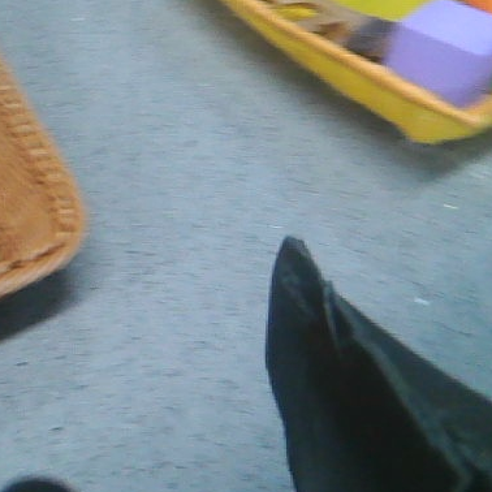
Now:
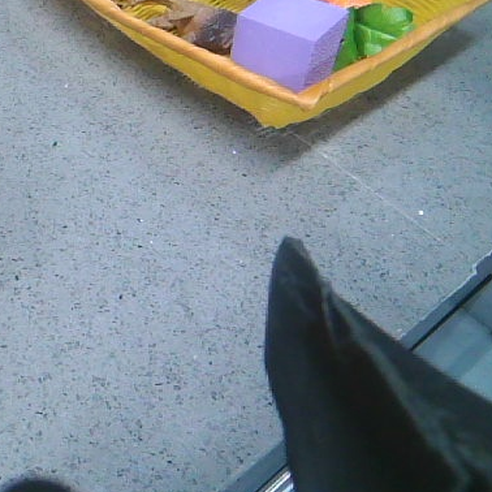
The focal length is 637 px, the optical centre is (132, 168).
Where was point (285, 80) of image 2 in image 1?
[445, 93]
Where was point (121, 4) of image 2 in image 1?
[267, 6]
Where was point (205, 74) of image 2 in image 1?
[353, 83]
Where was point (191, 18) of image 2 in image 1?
[341, 24]
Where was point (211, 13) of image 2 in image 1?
[362, 20]
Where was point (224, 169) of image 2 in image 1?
[365, 182]
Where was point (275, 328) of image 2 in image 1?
on the gripper
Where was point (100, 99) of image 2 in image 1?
[237, 101]
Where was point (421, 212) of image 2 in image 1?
out of view
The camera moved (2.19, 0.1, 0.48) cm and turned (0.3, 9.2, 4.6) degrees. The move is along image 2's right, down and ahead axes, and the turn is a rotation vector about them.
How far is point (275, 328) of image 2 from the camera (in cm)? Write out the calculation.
In image 1: it moves with the camera, so can't triangulate
Depth by eye ≈ 11.1 cm
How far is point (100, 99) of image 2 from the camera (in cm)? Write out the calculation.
In image 1: (237, 101)
Lens distortion: small
With the camera's turn undone = (237, 101) rotated by (-0.3, -9.2, -4.6) degrees = (128, 101)
Disparity in x = 128 - 100 = 28 px
Pixels from centre = 128 - 132 = -4 px
Depth = (focal length · move right - pixels from centre · move ahead) / disparity = (637 · 2.19 - (-4) · 0.48) / 28 = (1395.03 - (-1.92)) / 28 = 1396.95 / 28 = 49.9 cm
